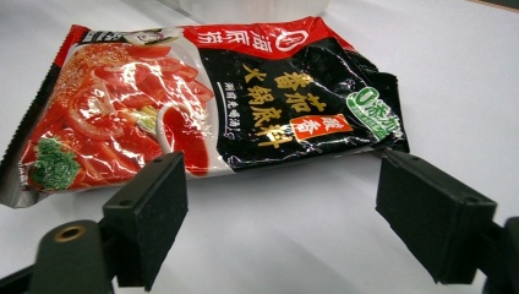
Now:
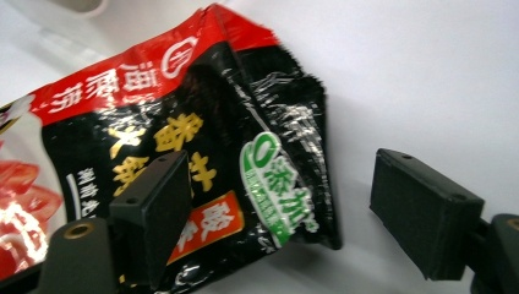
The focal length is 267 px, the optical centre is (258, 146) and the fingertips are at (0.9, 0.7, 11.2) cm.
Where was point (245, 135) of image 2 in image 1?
[350, 88]
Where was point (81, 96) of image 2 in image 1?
[222, 39]
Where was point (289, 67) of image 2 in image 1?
[371, 66]
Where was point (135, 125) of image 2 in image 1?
[259, 69]
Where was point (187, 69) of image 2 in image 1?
[302, 47]
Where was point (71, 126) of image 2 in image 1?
[218, 54]
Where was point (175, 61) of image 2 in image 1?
[288, 42]
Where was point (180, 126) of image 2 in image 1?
[294, 78]
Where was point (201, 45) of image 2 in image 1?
[313, 37]
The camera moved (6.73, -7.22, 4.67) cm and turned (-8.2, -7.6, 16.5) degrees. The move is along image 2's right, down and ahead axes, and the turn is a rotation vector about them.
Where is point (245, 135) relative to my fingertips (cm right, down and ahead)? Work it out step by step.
Same point in image 1: (350, 88)
Lens distortion: small
Without the rotation = (350, 88) rotated by (8.2, 7.6, -16.5) degrees = (368, 10)
Disparity in y = 10 - 135 = -125 px
Pixels from centre = 10 - 146 = -136 px
Depth = (focal length * move down - pixels from centre * move ahead) / disparity = (267 * (-7.22) - (-136) * 4.67) / (-125) = (-1927.74 - (-635.12)) / (-125) = -1292.62 / (-125) = 10.3 cm
Right of the camera = (x - centre x) * depth / focal length = (245 - 258) * 10.3 / 267 = -0.5 cm
Down from the camera = (y - centre y) * depth / focal length = (135 - 146) * 10.3 / 267 = -0.4 cm
From the fingertips = (right, down, depth) - fingertips = (-0.5, -0.4, 10.3) - (0.9, 0.7, 11.2) = (-1.4, -1.1, -0.9) cm
Between the fingers? maybe
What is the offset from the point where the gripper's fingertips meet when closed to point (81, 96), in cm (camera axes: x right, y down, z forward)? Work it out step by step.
Same point in image 1: (222, 39)
Lens distortion: small
Without the rotation = (222, 39) rotated by (8.2, 7.6, -16.5) degrees = (220, 5)
Disparity in x = 220 - 81 = 139 px
Pixels from centre = 220 - 258 = -38 px
Depth = (focal length * move right - pixels from centre * move ahead) / disparity = (267 * 6.73 - (-38) * 4.67) / 139 = (1796.91 - (-177.46)) / 139 = 1974.37 / 139 = 14.2 cm
Right of the camera = (x - centre x) * depth / focal length = (81 - 258) * 14.2 / 267 = -9.4 cm
Down from the camera = (y - centre y) * depth / focal length = (96 - 146) * 14.2 / 267 = -2.7 cm
From the fingertips = (right, down, depth) - fingertips = (-9.4, -2.7, 14.2) - (0.9, 0.7, 11.2) = (-10.3, -3.4, 3.0) cm
Between the fingers? no
